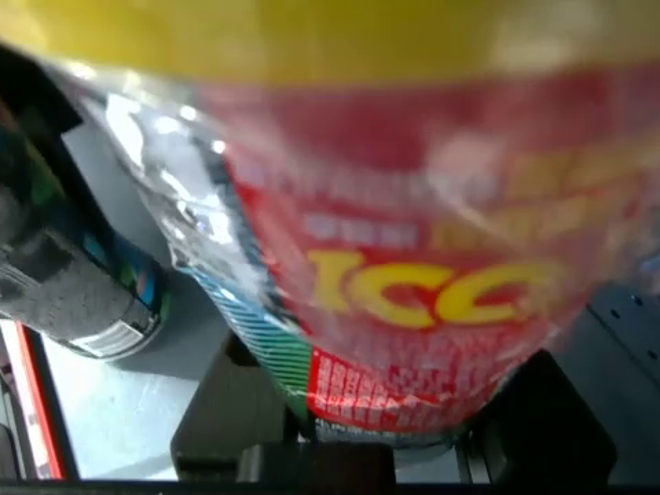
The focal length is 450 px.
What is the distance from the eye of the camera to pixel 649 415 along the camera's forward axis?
0.232m

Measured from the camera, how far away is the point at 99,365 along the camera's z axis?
263mm

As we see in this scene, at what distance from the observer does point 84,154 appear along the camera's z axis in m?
0.326

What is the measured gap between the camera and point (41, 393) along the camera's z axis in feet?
0.859

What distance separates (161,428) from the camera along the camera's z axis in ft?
0.806

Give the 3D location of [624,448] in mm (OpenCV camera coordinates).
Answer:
(150, 103, 228)

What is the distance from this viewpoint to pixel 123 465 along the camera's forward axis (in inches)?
9.42

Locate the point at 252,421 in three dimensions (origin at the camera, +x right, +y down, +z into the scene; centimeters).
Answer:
(-1.4, 3.1, 7.9)

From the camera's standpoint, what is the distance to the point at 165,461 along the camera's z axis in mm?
238

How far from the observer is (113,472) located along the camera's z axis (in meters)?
0.236

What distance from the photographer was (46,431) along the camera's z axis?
0.251 metres

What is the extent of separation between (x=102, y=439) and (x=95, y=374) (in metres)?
0.037

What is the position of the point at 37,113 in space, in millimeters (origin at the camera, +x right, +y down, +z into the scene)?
(-137, -63, 209)
